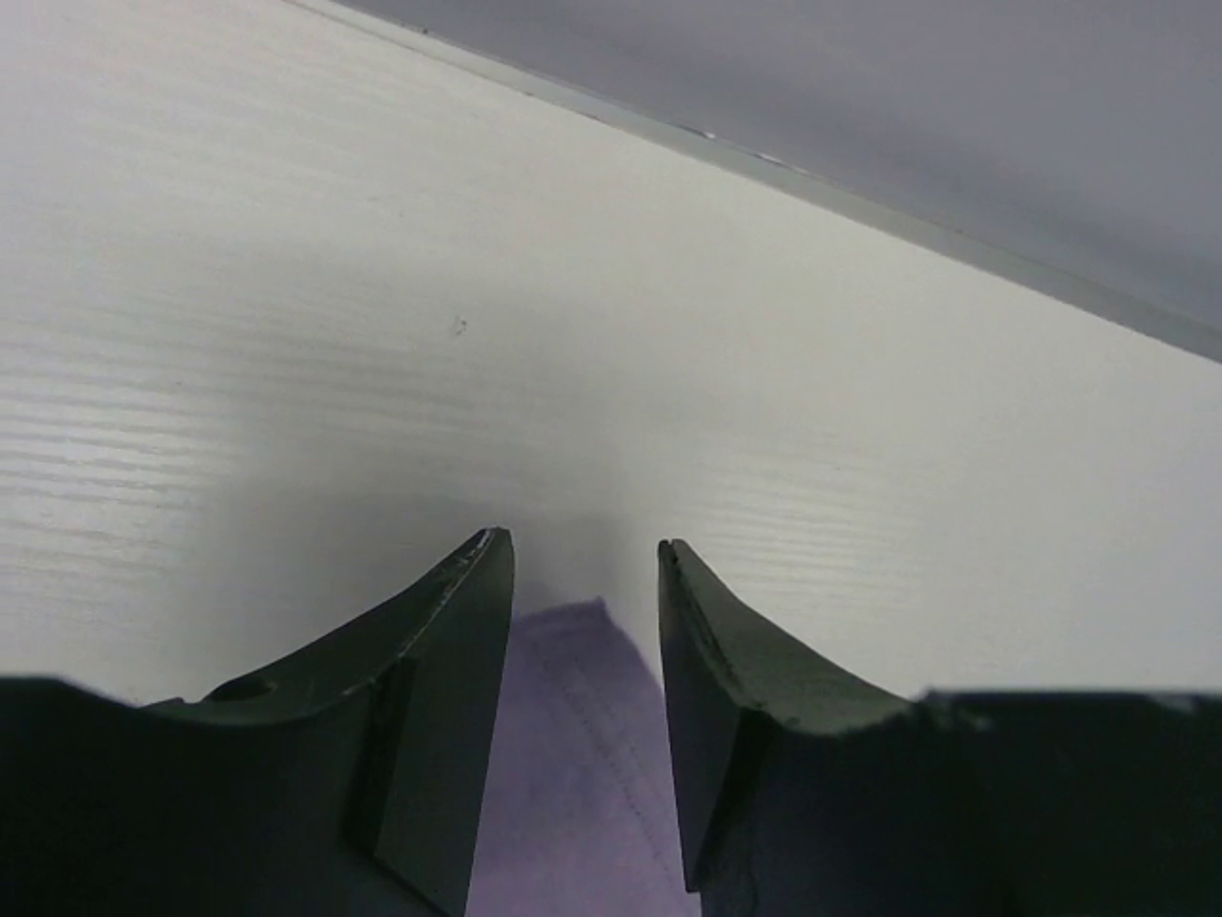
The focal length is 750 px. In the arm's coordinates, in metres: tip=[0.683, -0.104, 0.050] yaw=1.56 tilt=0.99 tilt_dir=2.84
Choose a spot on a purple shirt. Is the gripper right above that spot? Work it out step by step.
Purple shirt: at (573, 763)
Where the gripper would land: (547, 546)
Error right in the image ≈ 0.008 m
Error up in the image ≈ -0.051 m
Image right, in the arm's axes = (cos(yaw), sin(yaw)) = (cos(1.56), sin(1.56)) = (0.011, 1.000)
Image up, in the arm's axes = (-sin(yaw), cos(yaw)) = (-1.000, 0.011)
Move = error right × image right + error up × image up = 0.008 × (0.011, 1.000) + (-0.051) × (-1.000, 0.011) = (0.051, 0.007) m
Target = tip + move = (0.683, -0.104) + (0.051, 0.007) = (0.734, -0.097) m
Distance to move = √(0.051² + 0.007²) = 0.051 m
Lined up (within 0.02 m)? 0.051 ≥ 0.02, so no
